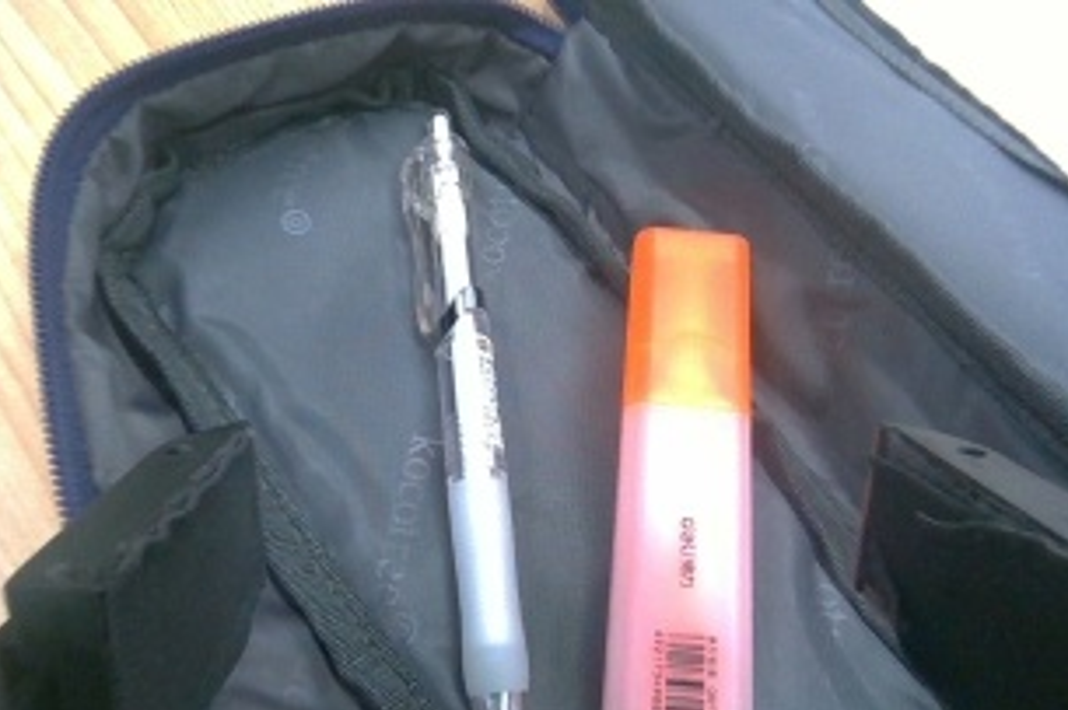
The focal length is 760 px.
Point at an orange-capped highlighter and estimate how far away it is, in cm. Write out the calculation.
Location: (677, 680)
Edges: (618, 533), (751, 533)
Apparent size = 751 − 618 = 133 px
Physical size ≈ 2.4 cm
Depth = focal length × physical size / apparent size = 760 × 2.4 / 133 = 13.7 cm
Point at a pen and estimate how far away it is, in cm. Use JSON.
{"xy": [435, 173], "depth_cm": 17.8}
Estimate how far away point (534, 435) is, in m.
0.161
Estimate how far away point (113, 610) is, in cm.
6.3
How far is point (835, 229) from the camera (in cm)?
15.5
